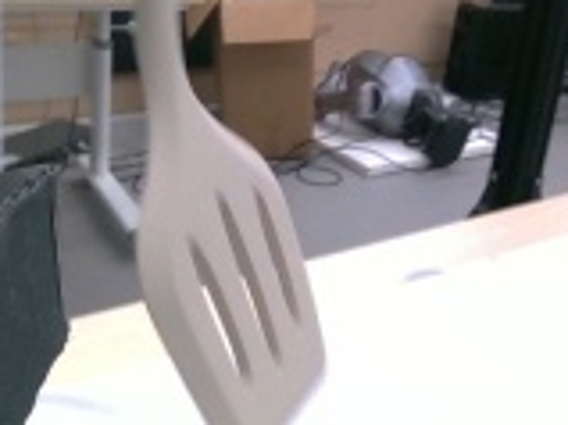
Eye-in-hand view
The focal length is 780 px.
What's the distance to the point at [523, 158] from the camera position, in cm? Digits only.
157.7
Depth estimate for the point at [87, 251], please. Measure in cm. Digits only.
187.3
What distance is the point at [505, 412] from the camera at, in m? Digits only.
0.458
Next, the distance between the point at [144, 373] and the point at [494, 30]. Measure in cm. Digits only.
322.9
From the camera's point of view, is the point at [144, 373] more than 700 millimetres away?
No.
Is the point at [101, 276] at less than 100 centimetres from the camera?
No.
